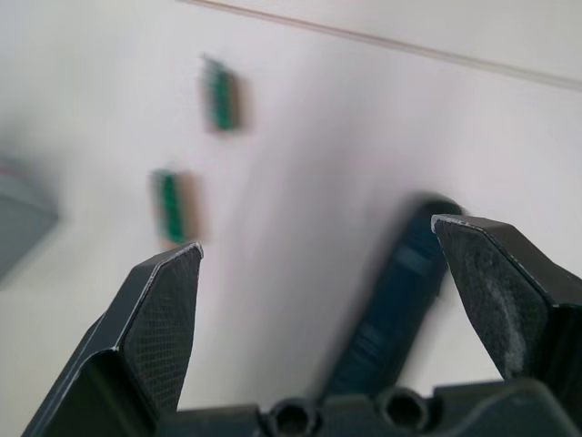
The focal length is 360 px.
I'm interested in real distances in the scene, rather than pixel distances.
Any idea how far point column 496, row 345 is from point column 172, row 311? Tell me briefly. It's about 7.1 centimeters.
Point column 35, row 238 or point column 172, row 311, farther from camera? Tell me briefly. Point column 35, row 238 is the more distant one.
Distance from point column 181, row 287 to point column 485, row 303? Tell me briefly. 7.1 centimeters or so.
